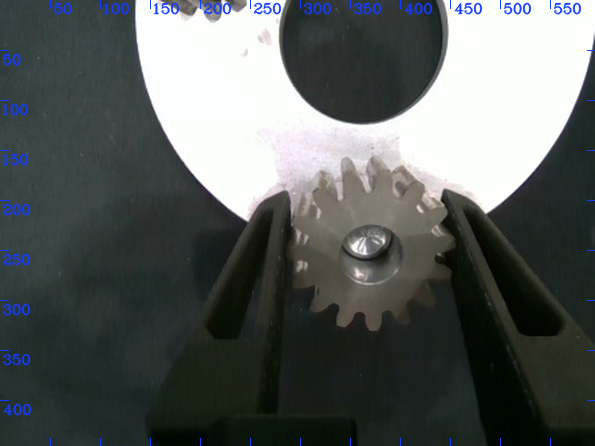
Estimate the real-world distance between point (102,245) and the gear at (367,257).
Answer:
about 101 millimetres
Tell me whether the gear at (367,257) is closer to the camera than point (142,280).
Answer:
yes
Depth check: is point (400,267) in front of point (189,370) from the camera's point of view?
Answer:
no
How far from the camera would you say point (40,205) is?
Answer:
about 160 millimetres
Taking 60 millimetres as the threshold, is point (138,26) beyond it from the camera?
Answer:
yes
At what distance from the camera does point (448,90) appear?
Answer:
about 131 millimetres
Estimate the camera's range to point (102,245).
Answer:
about 163 millimetres
